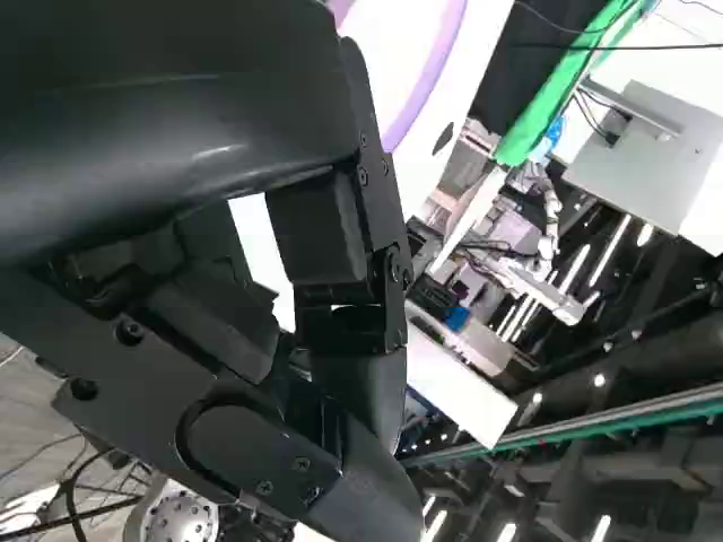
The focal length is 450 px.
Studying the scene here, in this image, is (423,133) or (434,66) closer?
(434,66)

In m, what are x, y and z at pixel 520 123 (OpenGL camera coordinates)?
(0.316, 0.310, -0.917)

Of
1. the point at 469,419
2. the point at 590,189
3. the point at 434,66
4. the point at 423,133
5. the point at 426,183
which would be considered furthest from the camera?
the point at 469,419

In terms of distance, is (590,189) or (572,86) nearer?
(572,86)

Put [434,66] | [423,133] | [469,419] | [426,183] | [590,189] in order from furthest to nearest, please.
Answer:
[469,419] > [590,189] > [426,183] > [423,133] > [434,66]

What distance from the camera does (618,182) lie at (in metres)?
1.282

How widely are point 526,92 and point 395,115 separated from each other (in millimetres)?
601

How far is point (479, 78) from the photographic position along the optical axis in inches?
24.38

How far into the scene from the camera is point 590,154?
52.16 inches

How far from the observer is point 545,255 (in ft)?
7.405

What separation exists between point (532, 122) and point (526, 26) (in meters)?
0.193

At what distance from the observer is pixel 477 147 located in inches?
40.89

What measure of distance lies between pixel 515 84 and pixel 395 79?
2.014 feet

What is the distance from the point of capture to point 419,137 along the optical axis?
562 millimetres

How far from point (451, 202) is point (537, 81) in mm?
575

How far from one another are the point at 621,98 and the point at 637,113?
0.066 meters

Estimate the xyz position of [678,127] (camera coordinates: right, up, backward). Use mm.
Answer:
(940, 443, -1329)

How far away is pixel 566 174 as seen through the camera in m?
1.296

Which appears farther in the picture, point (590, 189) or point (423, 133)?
point (590, 189)

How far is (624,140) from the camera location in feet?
4.396

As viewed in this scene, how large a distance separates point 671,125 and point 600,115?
201 mm

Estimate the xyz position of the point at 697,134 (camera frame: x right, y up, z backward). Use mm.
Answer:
(1005, 422, -1339)

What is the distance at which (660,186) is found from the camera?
126.9cm
